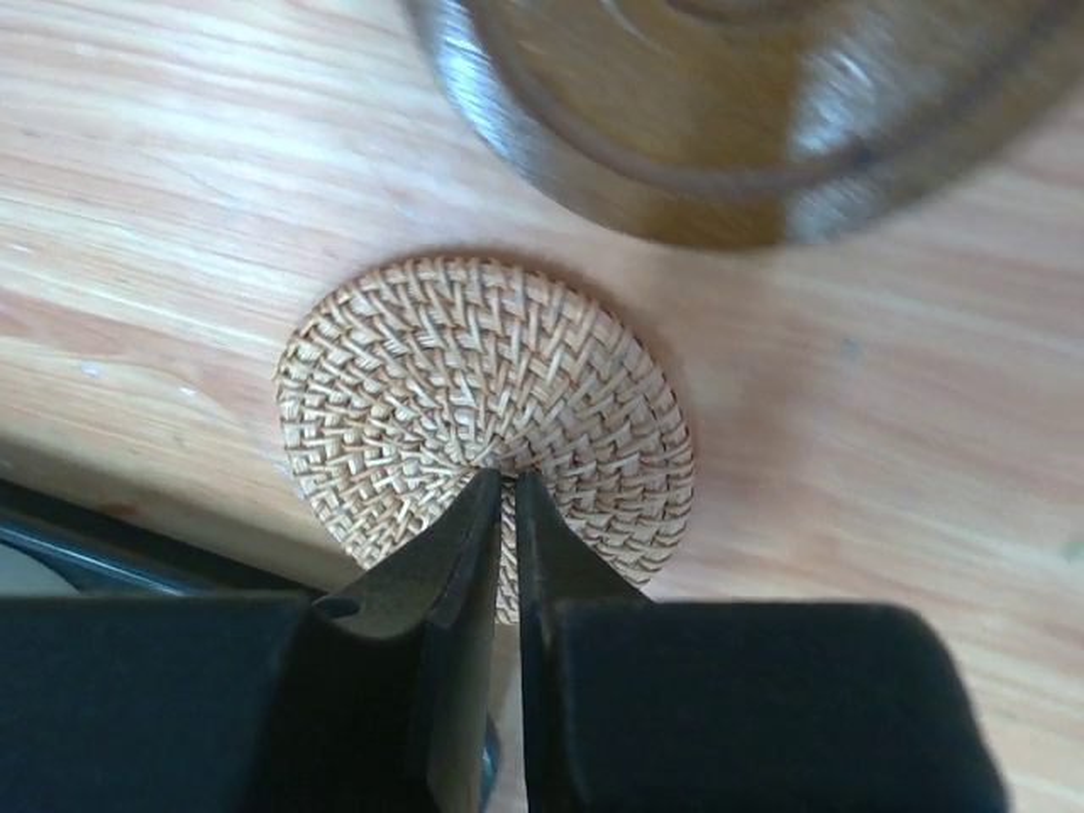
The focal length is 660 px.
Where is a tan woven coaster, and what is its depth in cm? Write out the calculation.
Position in the image: (483, 398)
Opposite edges: (278, 401), (686, 427)
Span in pixels = √((686 - 278)² + (427 - 401)²) = 409 px
Physical span ≈ 9.3 cm
Distance = focal length × physical span / span in pixels = 660 × 9.3 / 409 = 15.0 cm
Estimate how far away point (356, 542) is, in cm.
16.8
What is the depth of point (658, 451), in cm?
14.2
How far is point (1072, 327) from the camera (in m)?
0.114
